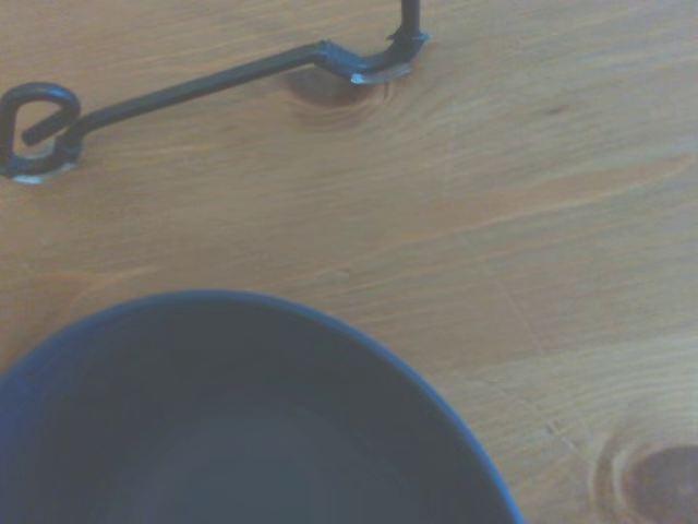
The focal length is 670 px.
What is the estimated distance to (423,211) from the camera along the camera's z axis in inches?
7.29

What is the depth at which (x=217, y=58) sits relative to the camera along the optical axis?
0.201m

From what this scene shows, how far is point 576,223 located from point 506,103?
3.9cm

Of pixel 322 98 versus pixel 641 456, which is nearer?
pixel 641 456

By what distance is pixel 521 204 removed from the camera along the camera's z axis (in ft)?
0.600

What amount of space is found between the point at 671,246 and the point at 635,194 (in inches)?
0.64

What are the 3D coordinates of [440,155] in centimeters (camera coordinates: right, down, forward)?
(2.6, -3.1, 18.8)

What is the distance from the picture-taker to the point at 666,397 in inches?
6.67

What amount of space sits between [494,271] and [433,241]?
18mm

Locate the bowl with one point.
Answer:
(229,425)

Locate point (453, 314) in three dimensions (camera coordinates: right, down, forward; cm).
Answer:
(2.8, 1.3, 17.9)

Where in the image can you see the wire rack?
(207,82)

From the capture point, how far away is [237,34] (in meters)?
0.202

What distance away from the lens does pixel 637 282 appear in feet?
0.576

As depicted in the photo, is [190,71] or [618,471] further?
[190,71]

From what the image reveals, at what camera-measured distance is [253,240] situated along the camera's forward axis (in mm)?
189

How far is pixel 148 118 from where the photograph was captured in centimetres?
19.9
